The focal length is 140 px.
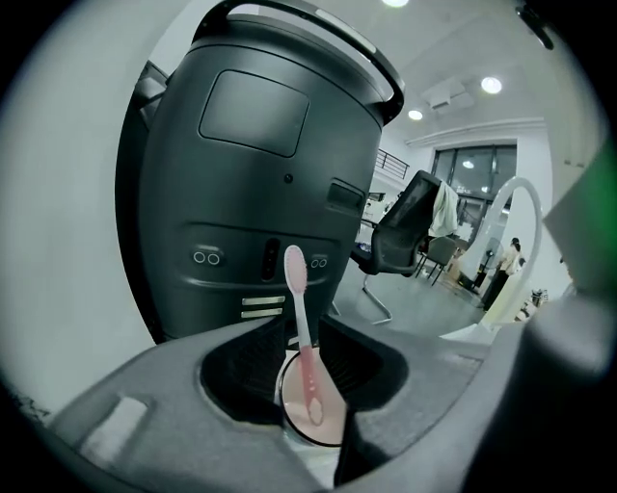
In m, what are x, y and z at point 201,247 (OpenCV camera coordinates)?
(-0.178, 0.006, 0.216)

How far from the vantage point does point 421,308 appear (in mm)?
1307

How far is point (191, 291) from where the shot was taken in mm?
231

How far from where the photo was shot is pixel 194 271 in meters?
0.223

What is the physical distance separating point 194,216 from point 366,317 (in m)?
1.200

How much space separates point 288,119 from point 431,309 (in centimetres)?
213.7

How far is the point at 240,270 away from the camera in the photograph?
25.8 centimetres

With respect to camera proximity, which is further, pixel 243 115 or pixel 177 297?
pixel 177 297

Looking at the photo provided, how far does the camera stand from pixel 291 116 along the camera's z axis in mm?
192

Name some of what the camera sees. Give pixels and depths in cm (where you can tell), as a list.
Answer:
- pink toothbrush (301,317): 10.8 cm
- big black machine (270,173): 21.8 cm
- cup (331,414)

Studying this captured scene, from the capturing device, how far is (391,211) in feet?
2.265

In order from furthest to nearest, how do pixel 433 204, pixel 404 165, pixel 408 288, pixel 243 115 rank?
pixel 404 165 > pixel 408 288 > pixel 433 204 > pixel 243 115

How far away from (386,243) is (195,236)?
0.843 meters

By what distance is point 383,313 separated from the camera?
1078 mm

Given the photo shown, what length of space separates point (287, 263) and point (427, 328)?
5.472ft

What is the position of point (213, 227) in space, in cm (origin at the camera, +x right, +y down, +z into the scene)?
(-15.0, -2.7, 21.3)

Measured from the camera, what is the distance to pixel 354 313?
101.9 cm
